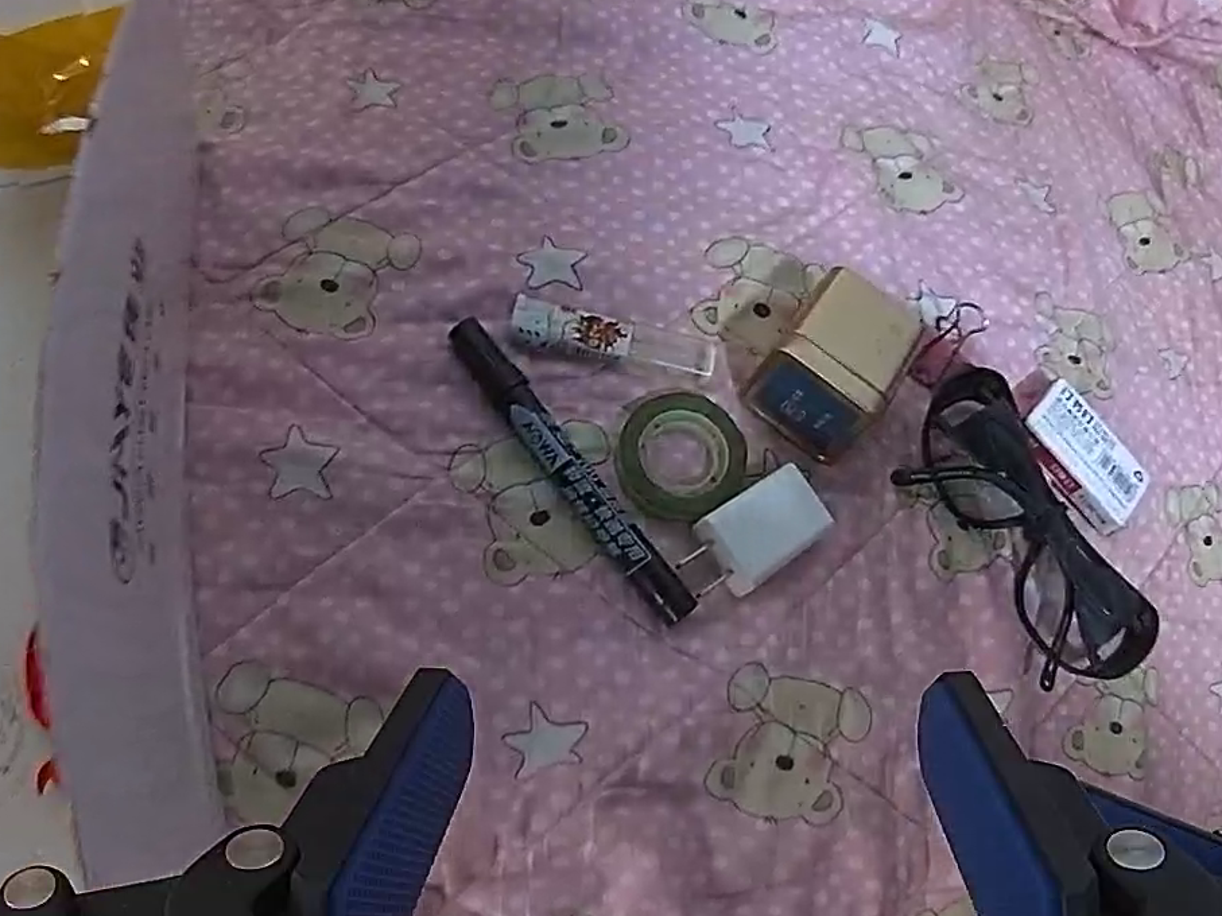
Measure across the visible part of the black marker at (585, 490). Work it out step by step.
True size ≈ 13.6 cm
Edges: (457, 324), (683, 618)
Size in the image = √((683 - 457)² + (618 - 324)²) = 371 px
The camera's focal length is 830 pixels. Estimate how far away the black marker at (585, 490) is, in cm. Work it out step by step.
Depth = focal length · true size / size in the image = 830 · 13.6 / 371 = 30.4 cm
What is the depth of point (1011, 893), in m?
0.08
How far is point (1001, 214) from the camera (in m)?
0.41
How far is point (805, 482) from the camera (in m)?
0.31
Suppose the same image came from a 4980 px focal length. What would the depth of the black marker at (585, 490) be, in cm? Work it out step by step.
Depth = focal length · true size / size in the image = 4980 · 13.6 / 371 = 182.6 cm
